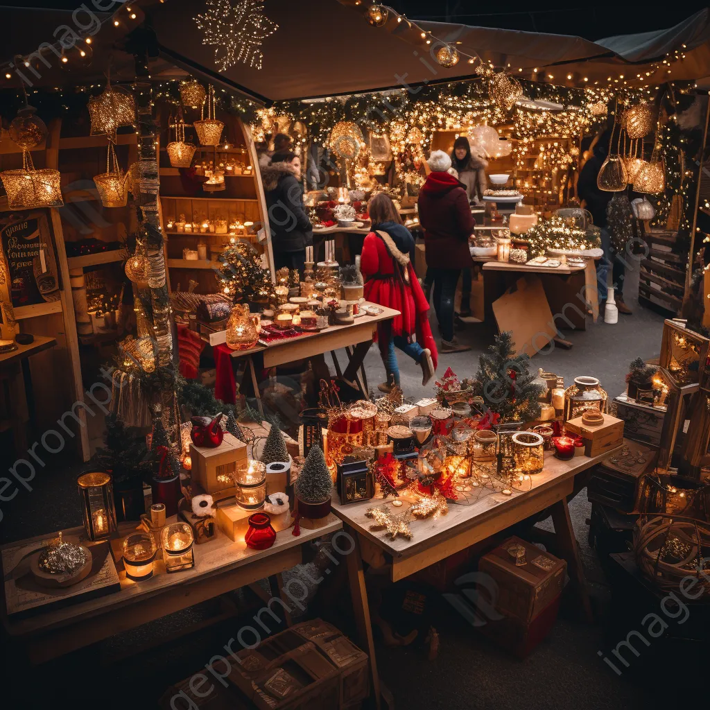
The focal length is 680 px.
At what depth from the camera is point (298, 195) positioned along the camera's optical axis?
21.3 ft

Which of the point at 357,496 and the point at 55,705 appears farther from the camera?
the point at 357,496

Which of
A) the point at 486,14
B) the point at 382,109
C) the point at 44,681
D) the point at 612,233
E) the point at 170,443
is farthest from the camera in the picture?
the point at 486,14

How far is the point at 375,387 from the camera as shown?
233 inches

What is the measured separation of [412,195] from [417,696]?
8.27 metres

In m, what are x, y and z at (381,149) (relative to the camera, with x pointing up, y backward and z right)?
(2.94, -9.77, 0.37)

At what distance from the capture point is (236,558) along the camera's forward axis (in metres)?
2.35

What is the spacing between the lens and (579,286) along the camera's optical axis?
7.13m

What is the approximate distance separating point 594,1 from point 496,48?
764 centimetres

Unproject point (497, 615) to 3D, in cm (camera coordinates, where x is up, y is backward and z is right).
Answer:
(-114, -300, 63)

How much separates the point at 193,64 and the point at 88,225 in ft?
4.98

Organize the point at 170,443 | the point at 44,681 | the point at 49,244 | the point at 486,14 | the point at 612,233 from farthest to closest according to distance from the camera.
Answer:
the point at 486,14 → the point at 612,233 → the point at 49,244 → the point at 170,443 → the point at 44,681

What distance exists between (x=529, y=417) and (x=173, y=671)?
1.93 metres

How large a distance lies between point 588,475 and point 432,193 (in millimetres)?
3824

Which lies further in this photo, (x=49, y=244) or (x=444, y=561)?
(x=49, y=244)

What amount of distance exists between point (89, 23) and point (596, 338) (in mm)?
5552

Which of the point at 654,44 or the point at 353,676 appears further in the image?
the point at 654,44

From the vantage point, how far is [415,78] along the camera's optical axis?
4891mm

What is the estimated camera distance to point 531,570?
116 inches

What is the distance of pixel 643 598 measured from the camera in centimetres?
290

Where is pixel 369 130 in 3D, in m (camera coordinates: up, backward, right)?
(3.17, -9.66, 0.21)

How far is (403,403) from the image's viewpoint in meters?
3.40

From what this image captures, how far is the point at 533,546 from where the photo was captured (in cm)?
312
